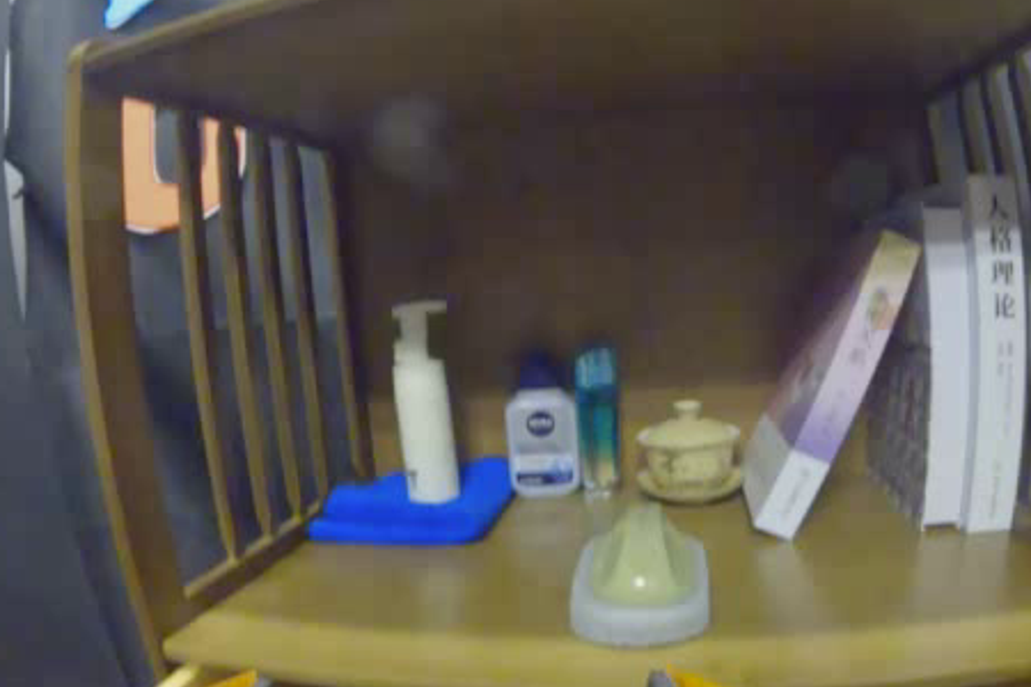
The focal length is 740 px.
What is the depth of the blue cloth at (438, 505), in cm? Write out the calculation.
Actual span: about 16.2 cm
Edge pixels: (311, 527), (512, 493)
Apparent span = sqrt((512 - 311)^2 + (527 - 493)^2) = 204 px
Distance = focal length * actual span / apparent span = 740 * 16.2 / 204 = 58.8 cm
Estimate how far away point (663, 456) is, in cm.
56.3
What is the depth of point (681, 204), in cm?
59.7
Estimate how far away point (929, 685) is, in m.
0.26
